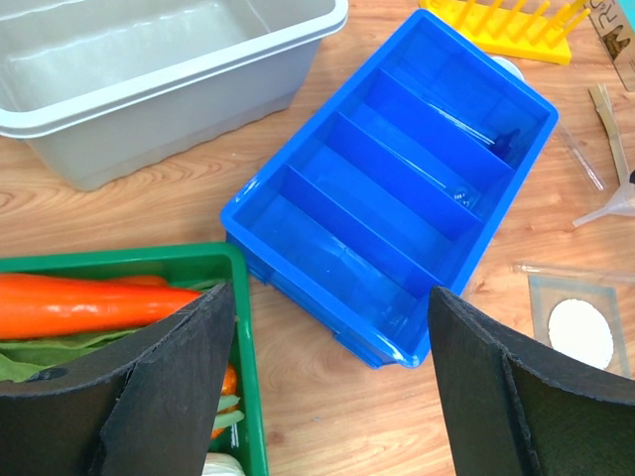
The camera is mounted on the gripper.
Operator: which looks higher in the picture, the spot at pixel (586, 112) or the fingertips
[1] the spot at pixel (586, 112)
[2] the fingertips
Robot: 1
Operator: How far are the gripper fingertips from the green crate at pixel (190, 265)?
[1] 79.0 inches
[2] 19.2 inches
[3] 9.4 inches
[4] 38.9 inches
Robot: 3
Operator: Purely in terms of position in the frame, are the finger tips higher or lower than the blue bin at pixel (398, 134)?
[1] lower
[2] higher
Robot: 1
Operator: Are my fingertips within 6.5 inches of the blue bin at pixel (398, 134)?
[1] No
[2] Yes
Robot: 1
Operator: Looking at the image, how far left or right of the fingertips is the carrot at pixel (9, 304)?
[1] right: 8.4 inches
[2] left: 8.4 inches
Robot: 2
